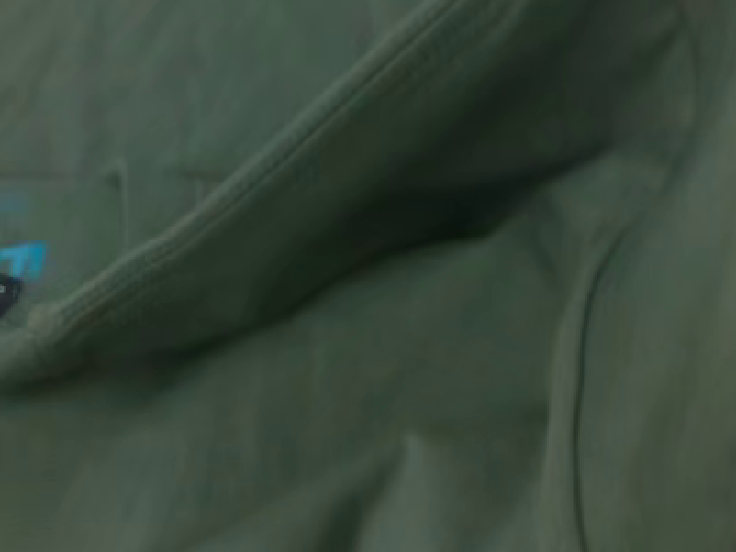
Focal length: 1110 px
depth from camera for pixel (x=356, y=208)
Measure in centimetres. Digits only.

26.1

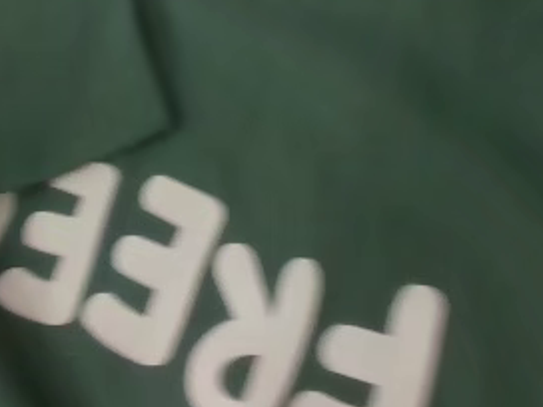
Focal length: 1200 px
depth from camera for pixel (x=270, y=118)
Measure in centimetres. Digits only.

35.2

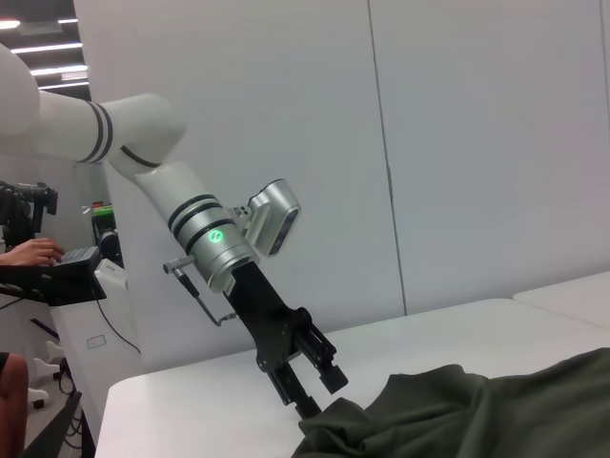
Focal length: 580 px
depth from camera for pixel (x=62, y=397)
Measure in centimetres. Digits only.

295.1

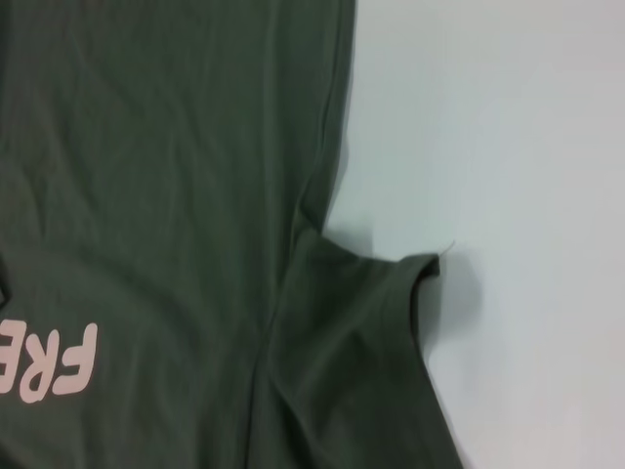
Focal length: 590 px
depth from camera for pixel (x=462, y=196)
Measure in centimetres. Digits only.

31.1

